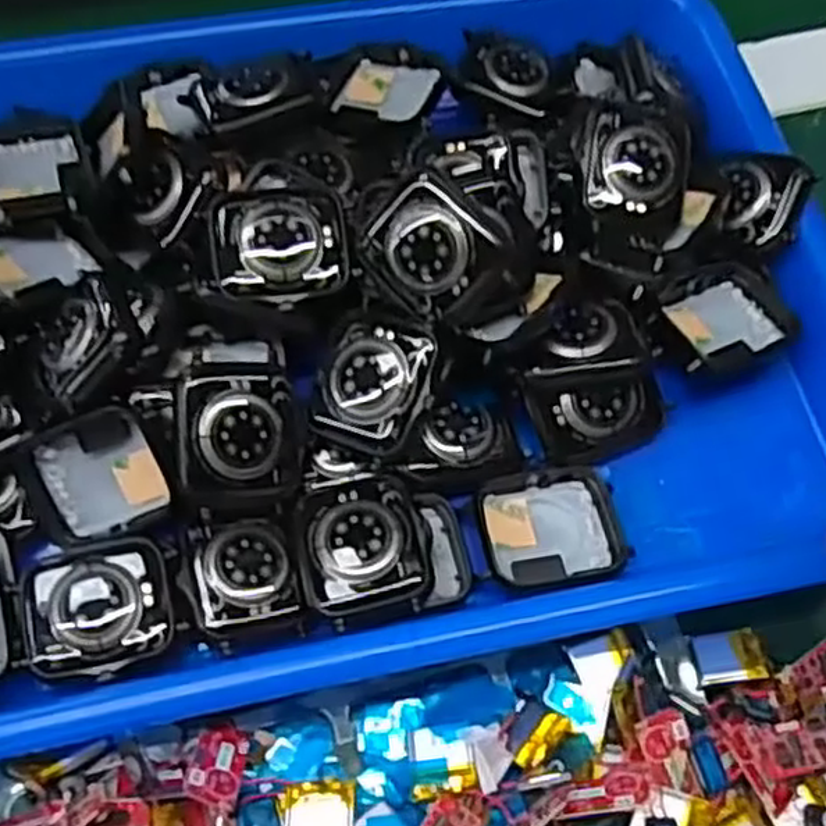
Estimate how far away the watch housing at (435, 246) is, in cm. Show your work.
Endpoints: (372, 200), (498, 284)
Real size ≈ 4.4 cm
Apparent size = √((498 − 372)² + (284 − 200)²) = 151 px
Focal length ≈ 940 px
Distance from the camera = focal length × real size ÷ apparent size = 940 × 4.4 ÷ 151 = 27.4 cm
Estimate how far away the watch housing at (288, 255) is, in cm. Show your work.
Endpoints: (210, 247), (350, 248)
Real size ≈ 4.2 cm
Apparent size = √((350 − 210)² + (248 − 247)²) = 140 px
Distance from the camera = focal length × real size ÷ apparent size = 940 × 4.2 ÷ 140 = 28.2 cm
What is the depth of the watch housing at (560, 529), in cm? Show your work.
Endpoints: (483, 543), (617, 518)
Real size ≈ 4.2 cm
Apparent size = √((617 − 483)² + (543 − 518)²) = 136 px
Distance from the camera = focal length × real size ÷ apparent size = 940 × 4.2 ÷ 136 = 29.0 cm
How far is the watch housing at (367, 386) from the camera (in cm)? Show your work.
Endpoints: (398, 322), (353, 448)
Real size ≈ 4.0 cm
Apparent size = √((398 − 353)² + (448 − 322)²) = 134 px
Distance from the camera = focal length × real size ÷ apparent size = 940 × 4.0 ÷ 134 = 28.1 cm
